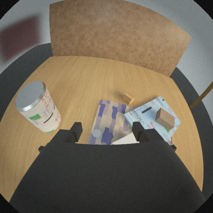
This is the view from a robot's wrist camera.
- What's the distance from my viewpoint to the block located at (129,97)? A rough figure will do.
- The range from the camera to the block located at (129,97) is 25 cm.
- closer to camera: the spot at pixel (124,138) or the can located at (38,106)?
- Comparing the spot at pixel (124,138) and the can located at (38,106), the smaller distance from the camera belongs to the can located at (38,106).
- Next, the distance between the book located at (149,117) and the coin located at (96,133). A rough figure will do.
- In the real scene, the book located at (149,117) and the coin located at (96,133) are separated by 16 cm, point to point.
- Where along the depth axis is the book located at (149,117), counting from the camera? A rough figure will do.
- Measured from the camera, the book located at (149,117) is 24 cm away.
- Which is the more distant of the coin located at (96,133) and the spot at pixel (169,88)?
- Given the coin located at (96,133) and the spot at pixel (169,88), the farther one from the lens is the spot at pixel (169,88).
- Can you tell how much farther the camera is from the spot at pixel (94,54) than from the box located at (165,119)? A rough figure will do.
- Behind the box located at (165,119), at a greater camera distance, sits the spot at pixel (94,54), by 27 cm.
